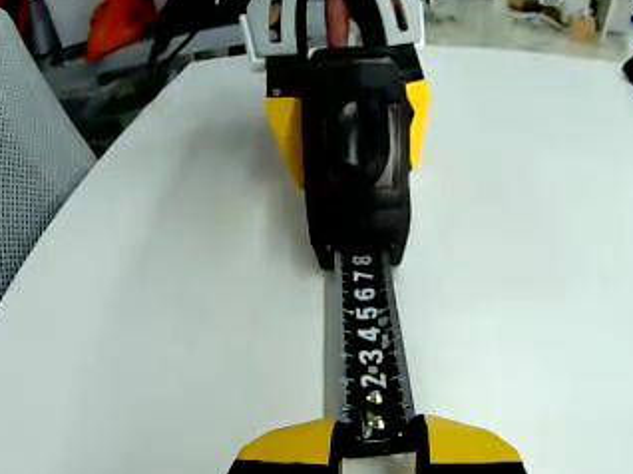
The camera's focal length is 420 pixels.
Can you tell how far the numbered blade is from the camera? Reply in plain English. Answer: Roughly 11.9 cm from the viewpoint.
Quick one: is the numbered blade under 0.88 cm wide? Reply YES or NO. Answer: NO
